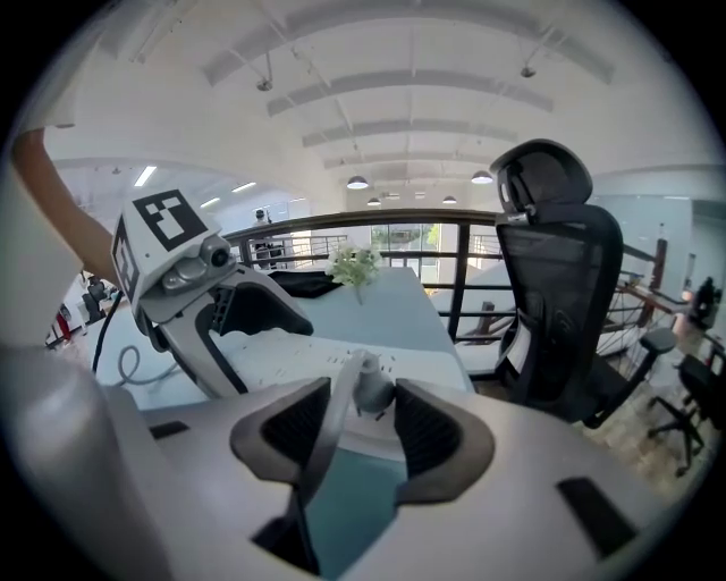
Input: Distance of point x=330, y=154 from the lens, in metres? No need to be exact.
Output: 4.2 metres.
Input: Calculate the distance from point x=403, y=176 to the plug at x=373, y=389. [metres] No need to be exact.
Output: 6.4 metres.
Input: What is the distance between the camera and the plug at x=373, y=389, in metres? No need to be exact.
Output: 0.1 metres.
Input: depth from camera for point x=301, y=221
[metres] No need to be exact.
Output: 0.9 metres.
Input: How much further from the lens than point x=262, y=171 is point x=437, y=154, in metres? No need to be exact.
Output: 1.2 metres.
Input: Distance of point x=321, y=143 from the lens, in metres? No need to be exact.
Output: 3.6 metres.
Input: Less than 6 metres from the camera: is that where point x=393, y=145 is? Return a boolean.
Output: True
